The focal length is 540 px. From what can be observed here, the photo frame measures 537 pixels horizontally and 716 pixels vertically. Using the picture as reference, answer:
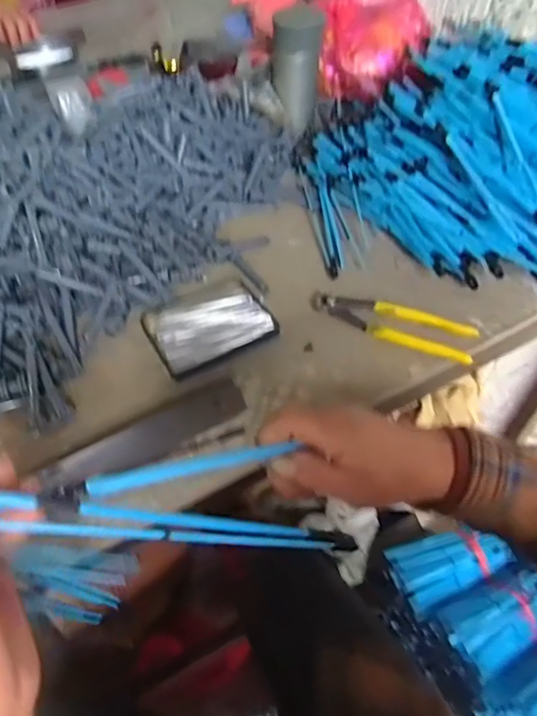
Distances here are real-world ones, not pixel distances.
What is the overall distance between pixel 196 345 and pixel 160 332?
44 millimetres

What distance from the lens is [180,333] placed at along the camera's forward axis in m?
0.576

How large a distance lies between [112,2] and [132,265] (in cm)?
93.1

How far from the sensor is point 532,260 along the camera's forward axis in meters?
0.592

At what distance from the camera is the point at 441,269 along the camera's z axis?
61.7cm

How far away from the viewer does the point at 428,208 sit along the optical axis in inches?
25.29

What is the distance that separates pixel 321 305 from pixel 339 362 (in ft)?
0.240

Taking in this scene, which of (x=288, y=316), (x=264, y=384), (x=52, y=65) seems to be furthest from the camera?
(x=52, y=65)

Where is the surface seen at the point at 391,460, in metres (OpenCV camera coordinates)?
(0.075, 0.063, 0.343)

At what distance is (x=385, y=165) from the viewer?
2.187 feet

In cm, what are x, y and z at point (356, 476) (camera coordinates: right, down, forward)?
(5.2, 7.1, 33.3)

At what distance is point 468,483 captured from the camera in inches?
13.78

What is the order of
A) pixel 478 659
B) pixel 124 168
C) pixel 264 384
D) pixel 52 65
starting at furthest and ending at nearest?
pixel 52 65
pixel 478 659
pixel 124 168
pixel 264 384

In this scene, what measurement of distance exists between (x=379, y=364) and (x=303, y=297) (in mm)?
123

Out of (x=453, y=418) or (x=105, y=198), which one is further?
(x=453, y=418)

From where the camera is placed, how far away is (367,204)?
683 mm

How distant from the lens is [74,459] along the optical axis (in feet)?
1.523

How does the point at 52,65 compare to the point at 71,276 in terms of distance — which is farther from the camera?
the point at 52,65

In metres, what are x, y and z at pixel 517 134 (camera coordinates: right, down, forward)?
(0.275, -0.250, 0.610)

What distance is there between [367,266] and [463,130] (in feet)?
0.619

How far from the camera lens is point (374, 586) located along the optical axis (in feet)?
3.403

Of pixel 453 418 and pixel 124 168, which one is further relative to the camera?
pixel 453 418

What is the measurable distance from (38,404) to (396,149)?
511 millimetres
